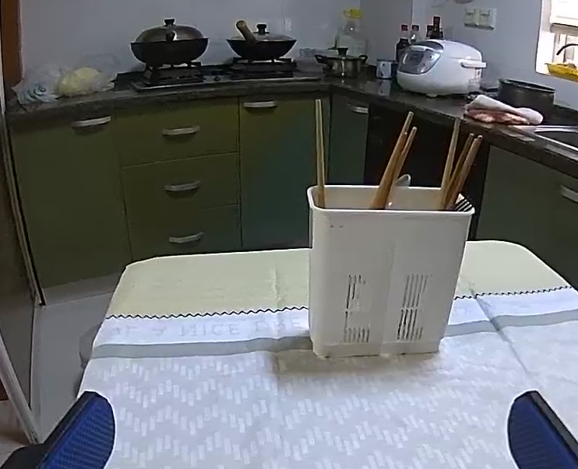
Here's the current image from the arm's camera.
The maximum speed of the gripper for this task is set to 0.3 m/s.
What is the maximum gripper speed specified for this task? 0.3 m/s
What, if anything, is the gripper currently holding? The gripper is not holding anything.
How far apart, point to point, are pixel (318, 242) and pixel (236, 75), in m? 1.693
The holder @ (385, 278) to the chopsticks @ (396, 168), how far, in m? 0.103
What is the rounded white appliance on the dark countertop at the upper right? It appears to be a rice cooker.
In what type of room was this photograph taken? A kitchen
